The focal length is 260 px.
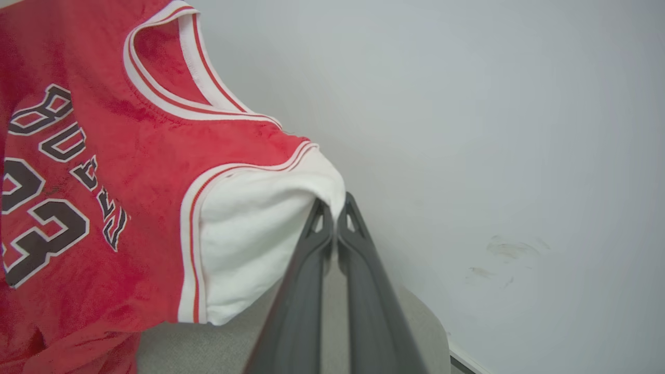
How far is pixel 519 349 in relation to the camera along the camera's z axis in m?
0.643

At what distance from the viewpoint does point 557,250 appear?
0.455 meters

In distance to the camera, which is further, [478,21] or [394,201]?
[394,201]

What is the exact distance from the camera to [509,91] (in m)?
0.358

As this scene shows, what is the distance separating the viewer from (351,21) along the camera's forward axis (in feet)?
1.283

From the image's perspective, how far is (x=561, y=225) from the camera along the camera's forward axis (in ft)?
1.406

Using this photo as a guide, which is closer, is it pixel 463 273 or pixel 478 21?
pixel 478 21

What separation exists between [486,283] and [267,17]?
2.326 feet

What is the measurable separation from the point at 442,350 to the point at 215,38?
29.07 inches

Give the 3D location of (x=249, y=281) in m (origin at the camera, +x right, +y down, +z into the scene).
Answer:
(-0.048, 0.057, 0.147)

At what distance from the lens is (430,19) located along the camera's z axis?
1.149 feet

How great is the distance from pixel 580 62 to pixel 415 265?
0.490 metres

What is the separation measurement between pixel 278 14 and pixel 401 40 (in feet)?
0.710

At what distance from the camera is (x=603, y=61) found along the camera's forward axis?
298mm

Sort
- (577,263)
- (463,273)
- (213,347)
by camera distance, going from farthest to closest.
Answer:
(463,273) > (577,263) > (213,347)

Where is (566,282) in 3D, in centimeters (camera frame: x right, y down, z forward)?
(47.0, 19.7, 48.4)

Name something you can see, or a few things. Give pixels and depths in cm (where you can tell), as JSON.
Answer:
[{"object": "garment", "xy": [129, 171]}, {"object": "wall", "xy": [493, 129], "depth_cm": 39.2}]

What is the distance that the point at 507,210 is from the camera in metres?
0.454
